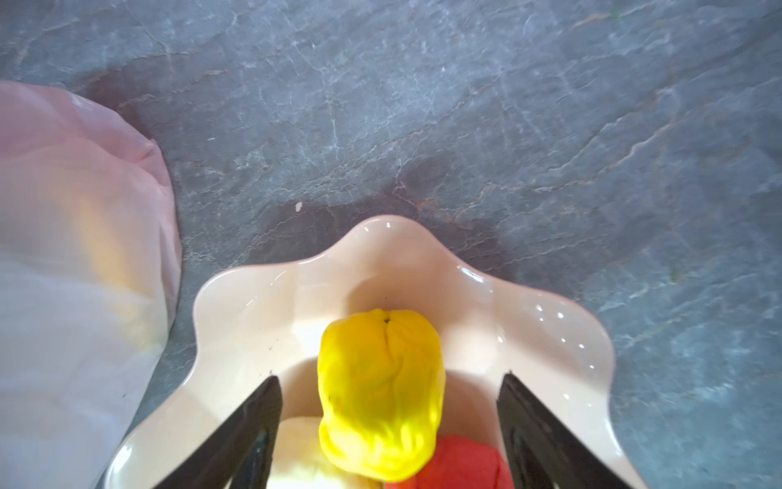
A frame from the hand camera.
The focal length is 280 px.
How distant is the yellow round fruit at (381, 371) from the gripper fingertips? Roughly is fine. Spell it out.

two centimetres

